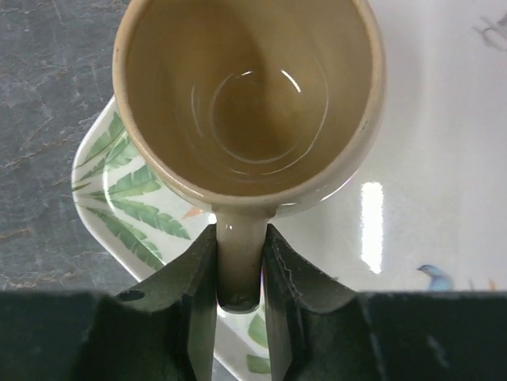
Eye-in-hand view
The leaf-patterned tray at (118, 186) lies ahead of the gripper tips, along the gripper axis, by 6 cm.
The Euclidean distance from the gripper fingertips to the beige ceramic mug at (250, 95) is 6 cm.
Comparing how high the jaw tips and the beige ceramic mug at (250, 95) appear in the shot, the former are lower.
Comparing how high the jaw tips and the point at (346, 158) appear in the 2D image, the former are lower.
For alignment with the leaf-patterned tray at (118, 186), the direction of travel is left.
